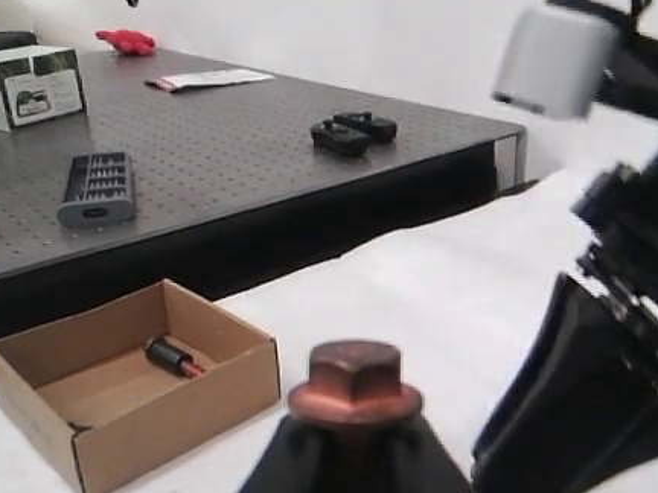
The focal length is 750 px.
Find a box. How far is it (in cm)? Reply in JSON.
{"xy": [89, 393], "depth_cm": 53.4}
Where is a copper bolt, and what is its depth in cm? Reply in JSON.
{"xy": [355, 396], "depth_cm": 10.1}
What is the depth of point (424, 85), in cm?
110.1
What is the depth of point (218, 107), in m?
1.143
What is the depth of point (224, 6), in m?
1.428
